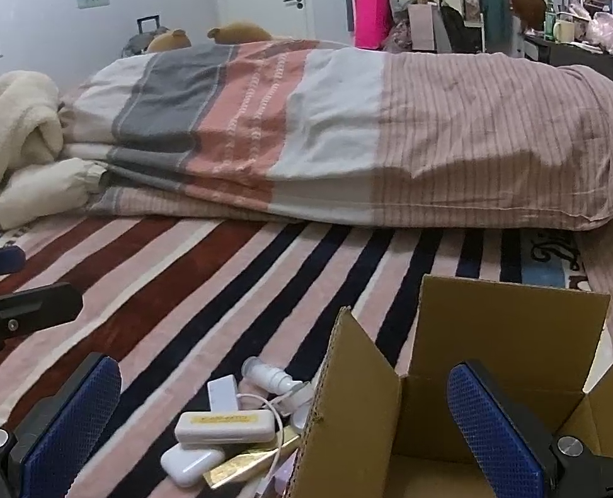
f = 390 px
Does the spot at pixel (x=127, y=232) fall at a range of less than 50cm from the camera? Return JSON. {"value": false}
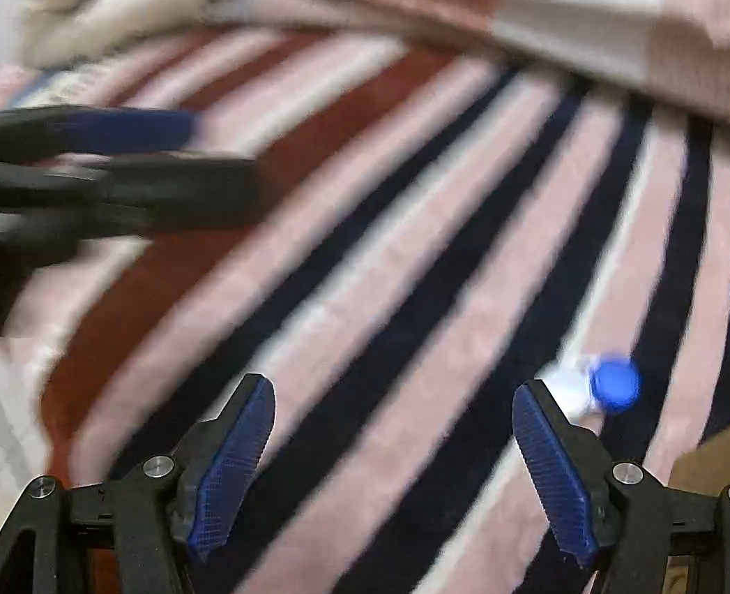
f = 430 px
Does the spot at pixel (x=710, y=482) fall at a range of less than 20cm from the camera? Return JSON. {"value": true}
